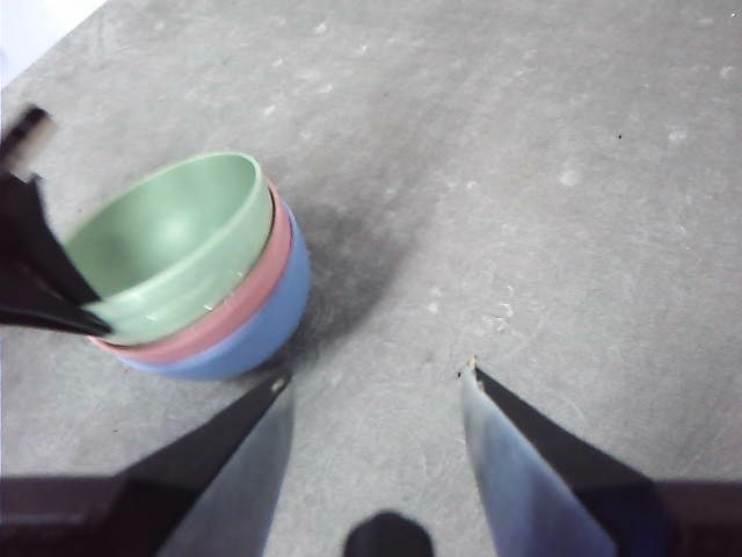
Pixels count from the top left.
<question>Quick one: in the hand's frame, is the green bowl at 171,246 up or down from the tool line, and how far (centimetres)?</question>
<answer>Down 4.6 cm.</answer>
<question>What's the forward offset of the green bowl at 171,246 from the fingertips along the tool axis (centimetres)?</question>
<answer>About 25.1 cm.</answer>
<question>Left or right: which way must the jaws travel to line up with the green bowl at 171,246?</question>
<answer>Left.</answer>
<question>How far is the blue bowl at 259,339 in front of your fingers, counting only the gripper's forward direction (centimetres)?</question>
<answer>About 15.6 cm.</answer>
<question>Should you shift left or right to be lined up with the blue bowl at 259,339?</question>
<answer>Left.</answer>
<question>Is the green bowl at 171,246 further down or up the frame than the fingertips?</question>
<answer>Up.</answer>
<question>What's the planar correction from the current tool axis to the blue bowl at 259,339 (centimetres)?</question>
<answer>Left 7.0 cm / down 7.2 cm.</answer>
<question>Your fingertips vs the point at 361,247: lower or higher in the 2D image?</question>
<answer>Lower.</answer>
